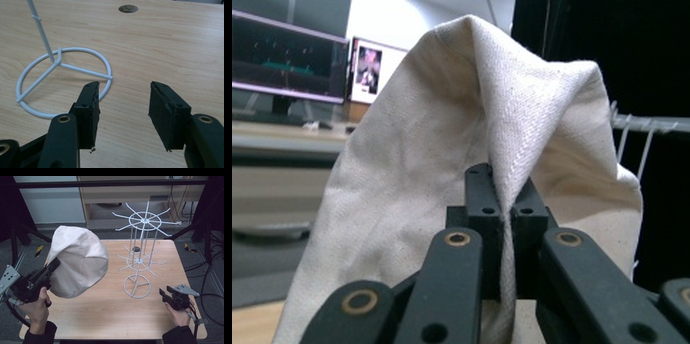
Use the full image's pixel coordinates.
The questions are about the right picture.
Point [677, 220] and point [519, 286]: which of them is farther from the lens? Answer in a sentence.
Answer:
Between point [677, 220] and point [519, 286], the greater distance from the camera belongs to point [677, 220].
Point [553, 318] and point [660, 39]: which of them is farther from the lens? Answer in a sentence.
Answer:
Between point [553, 318] and point [660, 39], the greater distance from the camera belongs to point [660, 39].
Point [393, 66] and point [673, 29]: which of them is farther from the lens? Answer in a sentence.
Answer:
Between point [393, 66] and point [673, 29], the greater distance from the camera belongs to point [393, 66].
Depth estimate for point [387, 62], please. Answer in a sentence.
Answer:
The distance between the lens and point [387, 62] is 190.7 centimetres.
